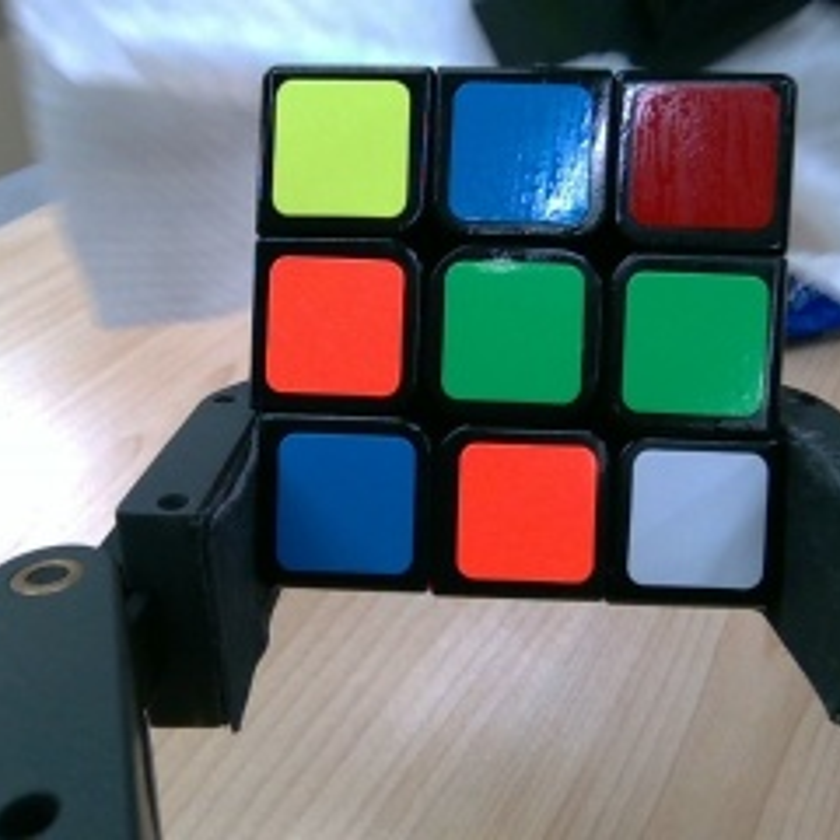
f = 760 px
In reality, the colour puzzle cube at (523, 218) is 5.9 centimetres wide.
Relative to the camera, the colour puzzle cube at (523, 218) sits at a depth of 8.5 centimetres.
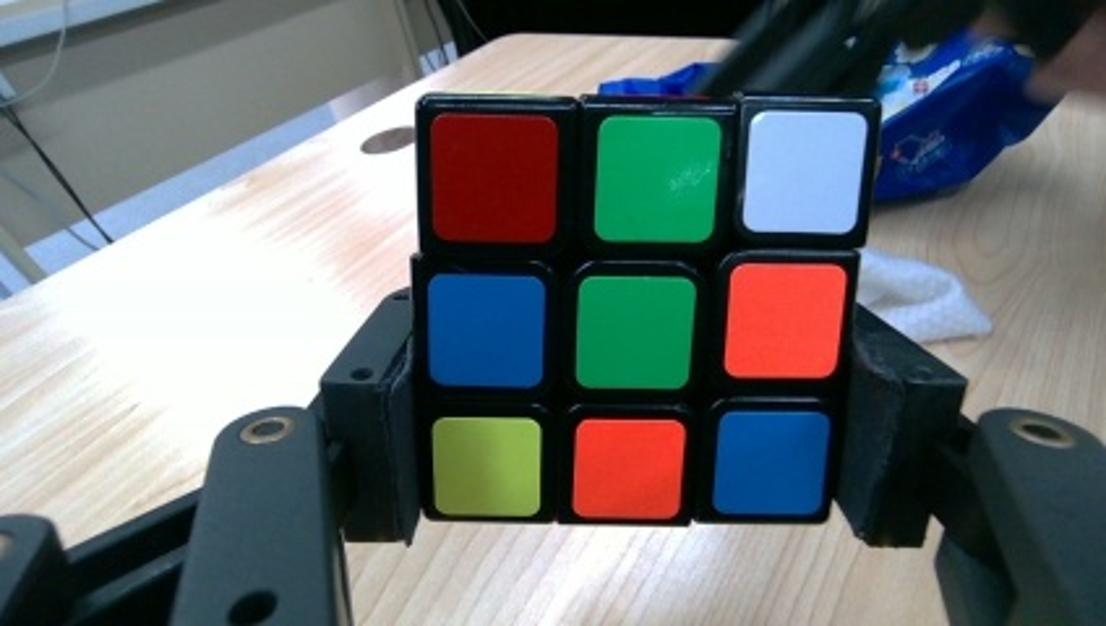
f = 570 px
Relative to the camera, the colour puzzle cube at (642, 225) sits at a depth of 7.7 centimetres.
